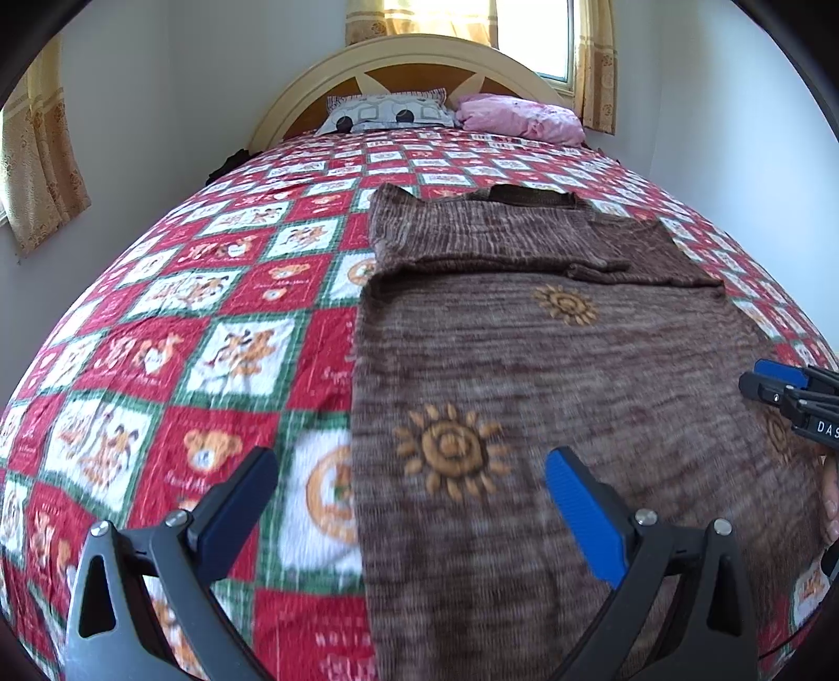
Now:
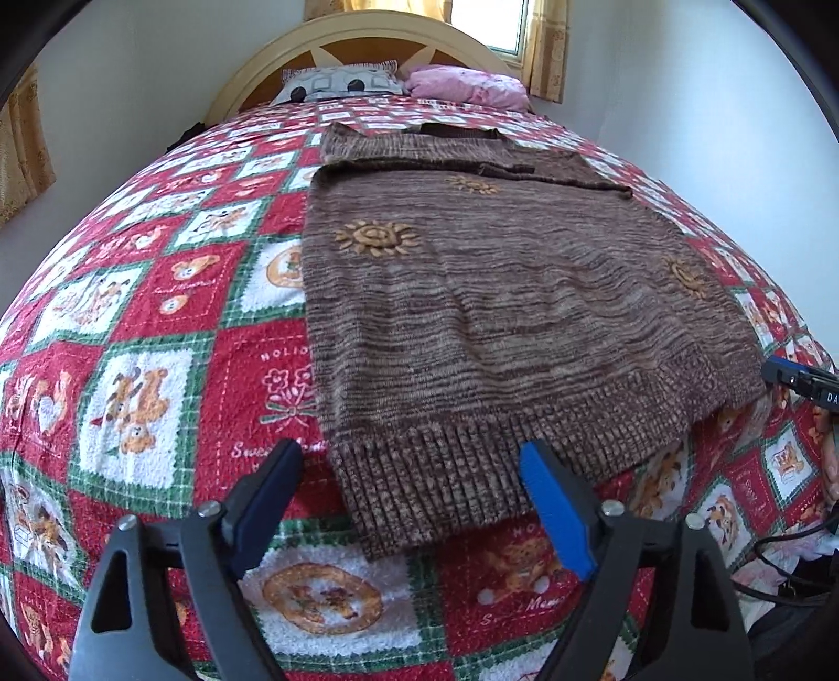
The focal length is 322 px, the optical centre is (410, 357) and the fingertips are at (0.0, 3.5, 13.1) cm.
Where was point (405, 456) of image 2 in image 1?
out of view
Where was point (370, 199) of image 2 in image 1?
[441, 346]
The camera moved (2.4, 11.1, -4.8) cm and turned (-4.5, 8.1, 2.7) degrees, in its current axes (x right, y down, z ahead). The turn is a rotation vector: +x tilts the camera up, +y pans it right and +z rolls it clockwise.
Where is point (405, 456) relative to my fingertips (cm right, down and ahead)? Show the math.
Match in image 1: out of view, so can't triangulate
Depth ≈ 11.1 cm
Right of the camera = (x − centre x) × depth ÷ focal length = (405 − 410) × 11.1 ÷ 322 = -0.2 cm
Down from the camera = (y − centre y) × depth ÷ focal length = (456 − 357) × 11.1 ÷ 322 = 3.4 cm
From the fingertips = (right, down, depth) − fingertips = (-0.2, 3.4, 11.1) − (0.0, 3.5, 13.1) = (-0.2, -0.1, -2.0) cm
Between the fingers? yes
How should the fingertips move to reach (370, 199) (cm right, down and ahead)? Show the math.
Match in image 1: (441, 346)
Lens distortion: too large to triangulate
Depth ≈ 25.0 cm
Right of the camera ≈ -3.3 cm
Down from the camera ≈ -13.5 cm
From the fingertips = (right, down, depth) − fingertips = (-3.3, -13.5, 25.0) − (0.0, 3.5, 13.1) = (-3.3, -17.0, 11.9) cm
Between the fingers? no
